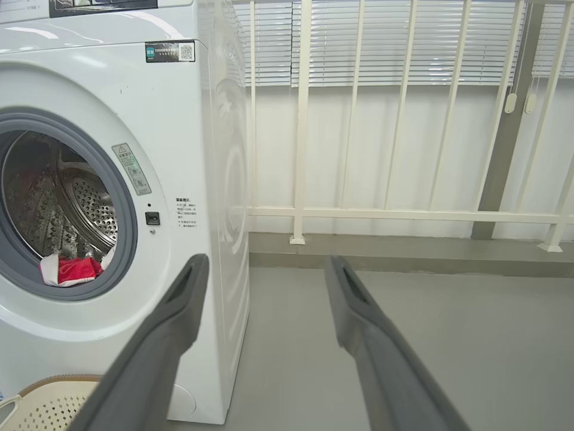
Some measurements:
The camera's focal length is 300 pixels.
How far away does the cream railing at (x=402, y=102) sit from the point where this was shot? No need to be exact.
The cream railing at (x=402, y=102) has a depth from the camera of 1.34 m.
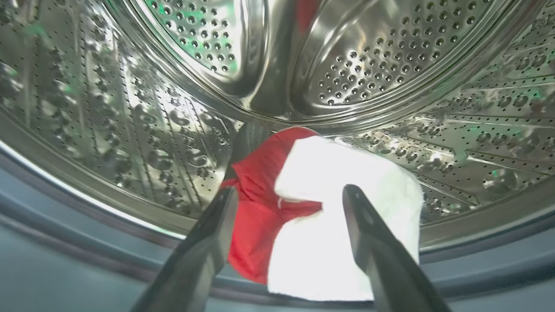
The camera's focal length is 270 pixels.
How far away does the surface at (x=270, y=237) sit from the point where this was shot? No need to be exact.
The surface at (x=270, y=237) has a depth from the camera of 0.13 m.
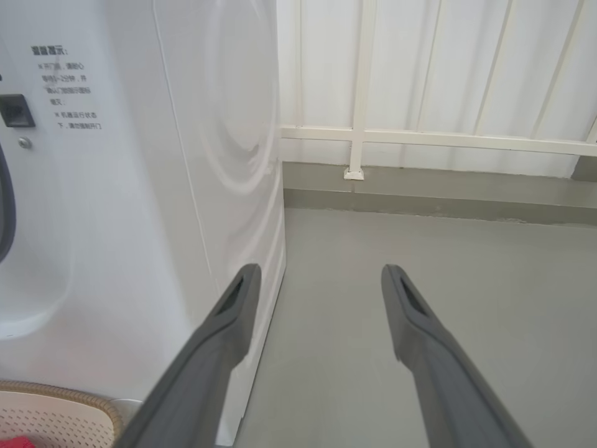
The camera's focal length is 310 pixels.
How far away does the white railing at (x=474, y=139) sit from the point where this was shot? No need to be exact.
The white railing at (x=474, y=139) has a depth from the camera of 1.10 m.
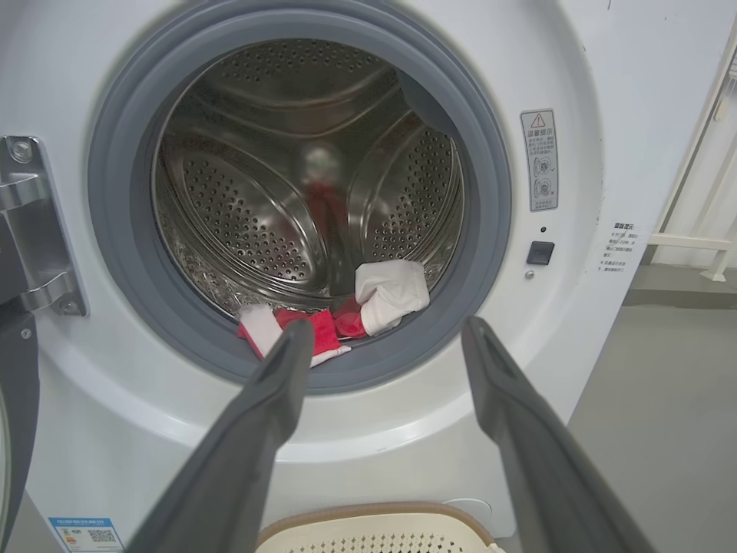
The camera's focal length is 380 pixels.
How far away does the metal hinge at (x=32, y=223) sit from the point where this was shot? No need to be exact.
The metal hinge at (x=32, y=223) has a depth from the camera of 0.28 m.
